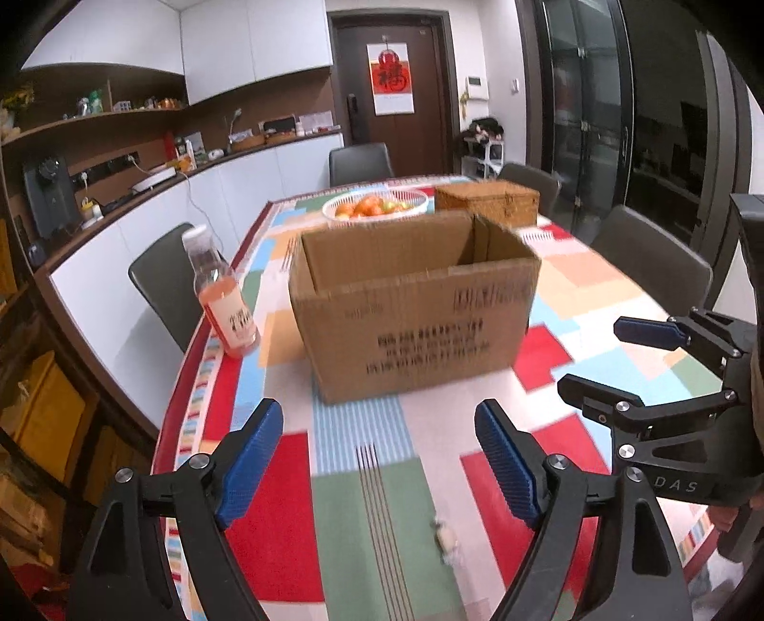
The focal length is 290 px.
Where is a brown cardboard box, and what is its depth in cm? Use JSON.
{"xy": [418, 303], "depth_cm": 24.6}
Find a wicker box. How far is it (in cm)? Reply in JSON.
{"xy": [507, 203], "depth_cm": 61.3}
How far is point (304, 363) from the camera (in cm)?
38.4
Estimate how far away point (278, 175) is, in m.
1.76
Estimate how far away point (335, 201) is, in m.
0.73
